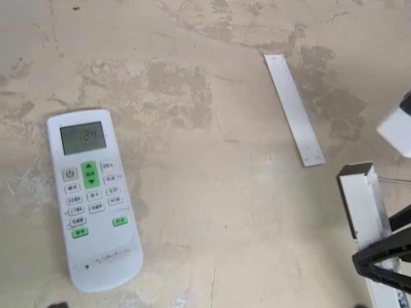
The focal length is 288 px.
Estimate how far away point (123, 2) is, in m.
0.356
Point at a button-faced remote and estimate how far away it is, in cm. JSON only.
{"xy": [93, 197], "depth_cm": 23.8}
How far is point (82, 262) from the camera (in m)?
0.217
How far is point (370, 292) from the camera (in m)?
0.290
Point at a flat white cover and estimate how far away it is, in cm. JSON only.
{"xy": [293, 110], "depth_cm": 35.9}
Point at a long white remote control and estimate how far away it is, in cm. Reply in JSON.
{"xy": [364, 210], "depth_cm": 22.5}
